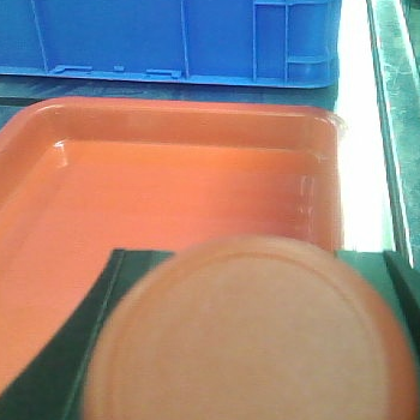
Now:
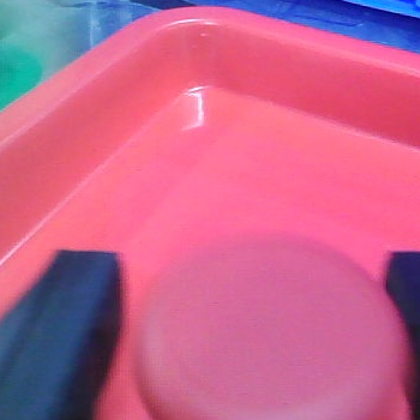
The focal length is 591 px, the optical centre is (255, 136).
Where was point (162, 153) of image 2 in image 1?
[50, 176]
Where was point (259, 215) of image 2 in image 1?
[107, 189]
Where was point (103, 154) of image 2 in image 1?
[19, 182]
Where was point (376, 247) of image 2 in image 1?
[162, 188]
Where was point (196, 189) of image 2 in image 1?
[72, 186]
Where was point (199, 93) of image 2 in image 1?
[62, 144]
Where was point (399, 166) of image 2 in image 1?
[170, 154]
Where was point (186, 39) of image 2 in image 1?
[48, 117]
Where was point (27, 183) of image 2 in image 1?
out of view
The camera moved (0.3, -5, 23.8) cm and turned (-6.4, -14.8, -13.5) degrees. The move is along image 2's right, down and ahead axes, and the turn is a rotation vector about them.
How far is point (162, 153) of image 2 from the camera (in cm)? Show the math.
In image 1: (50, 176)
Lens distortion: small
With the camera's turn undone = (50, 176) rotated by (6.4, 14.8, 13.5) degrees = (213, 81)
Shift in y = 81 - 153 = -72 px
Pixels from centre = 81 - 136 = -55 px
Depth = (focal length * move down - pixels from centre * move ahead) / shift = (591 * (-5) - (-55) * 23.8) / (-72) = (-2955 - (-1309)) / (-72) = -1646 / (-72) = 22.9 cm
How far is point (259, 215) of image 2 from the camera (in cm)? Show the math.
In image 1: (107, 189)
Lens distortion: small
With the camera's turn undone = (107, 189) rotated by (6.4, 14.8, 13.5) degrees = (261, 105)
Shift in y = 105 - 215 = -110 px
Pixels from centre = 105 - 136 = -31 px
Depth = (focal length * move down - pixels from centre * move ahead) / shift = (591 * (-5) - (-31) * 23.8) / (-110) = (-2955 - (-737.8)) / (-110) = -2217.2 / (-110) = 20.2 cm
